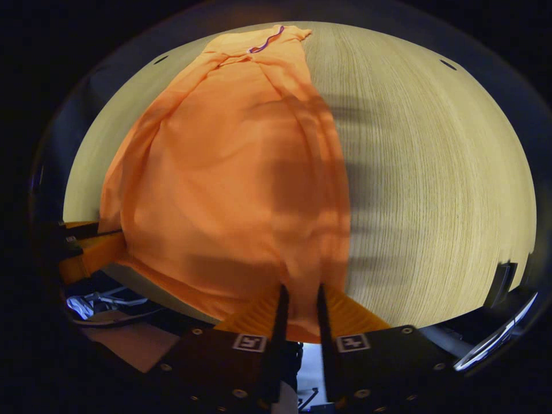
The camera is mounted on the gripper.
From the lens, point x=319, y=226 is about 5.2 in away.
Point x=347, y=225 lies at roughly 5.0 in from the camera.
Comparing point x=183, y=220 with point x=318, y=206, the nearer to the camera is point x=318, y=206.
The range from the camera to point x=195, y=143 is 6.5 in.
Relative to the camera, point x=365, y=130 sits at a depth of 5.7 in.
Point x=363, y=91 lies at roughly 6.0 in from the camera.
